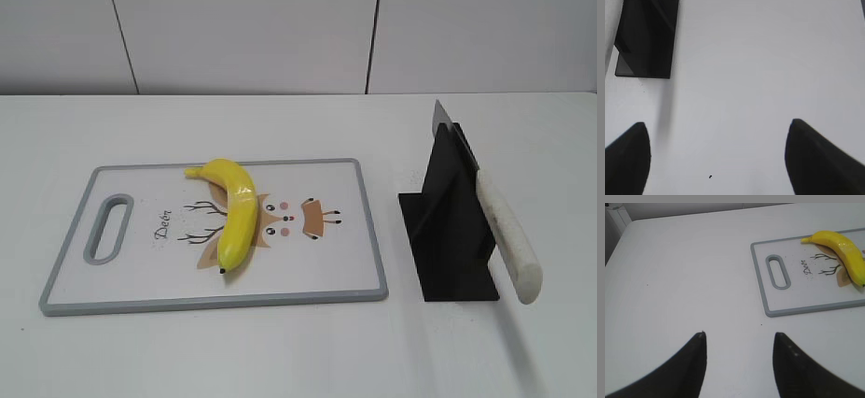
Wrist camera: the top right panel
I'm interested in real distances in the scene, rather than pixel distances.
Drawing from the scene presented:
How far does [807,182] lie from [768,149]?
267 mm

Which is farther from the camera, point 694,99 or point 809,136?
point 694,99

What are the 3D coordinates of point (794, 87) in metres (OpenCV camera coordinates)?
(0.088, -0.015, 0.398)

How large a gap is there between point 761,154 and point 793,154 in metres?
0.253

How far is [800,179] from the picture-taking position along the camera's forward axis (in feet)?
0.361

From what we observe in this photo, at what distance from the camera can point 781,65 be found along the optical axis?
0.408m

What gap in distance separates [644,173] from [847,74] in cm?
37.0

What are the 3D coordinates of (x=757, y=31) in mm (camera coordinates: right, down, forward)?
(36, -105, 424)

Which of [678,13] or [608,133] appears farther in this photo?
[678,13]

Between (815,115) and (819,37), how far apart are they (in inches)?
5.13

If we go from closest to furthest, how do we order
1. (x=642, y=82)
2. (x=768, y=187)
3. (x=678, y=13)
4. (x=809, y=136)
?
(x=809, y=136) < (x=768, y=187) < (x=642, y=82) < (x=678, y=13)

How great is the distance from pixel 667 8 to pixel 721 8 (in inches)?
3.47

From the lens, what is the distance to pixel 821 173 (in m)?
0.092

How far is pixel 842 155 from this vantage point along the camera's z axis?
0.091m

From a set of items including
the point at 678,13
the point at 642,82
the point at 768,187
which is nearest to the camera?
the point at 768,187

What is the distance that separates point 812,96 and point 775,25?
0.421 ft

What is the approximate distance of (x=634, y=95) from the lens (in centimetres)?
37.6

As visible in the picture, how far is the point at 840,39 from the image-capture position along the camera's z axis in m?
0.430

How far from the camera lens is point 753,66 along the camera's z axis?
40.4cm

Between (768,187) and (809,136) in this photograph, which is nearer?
(809,136)

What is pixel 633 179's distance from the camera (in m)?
0.098

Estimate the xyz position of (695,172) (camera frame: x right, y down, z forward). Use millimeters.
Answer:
(-52, 98, 351)

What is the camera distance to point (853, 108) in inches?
15.52
